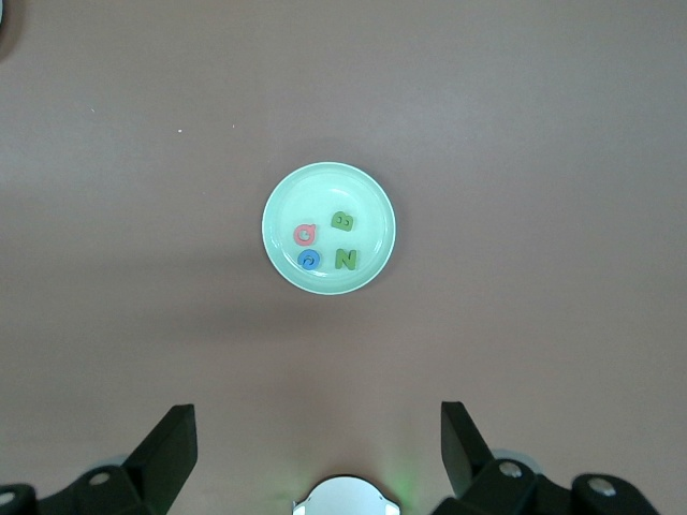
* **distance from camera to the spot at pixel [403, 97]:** 599 mm
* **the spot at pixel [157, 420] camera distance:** 715 mm
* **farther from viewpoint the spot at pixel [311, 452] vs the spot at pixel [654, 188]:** the spot at pixel [311, 452]
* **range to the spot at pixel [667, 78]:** 581 mm
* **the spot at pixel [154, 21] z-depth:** 588 mm
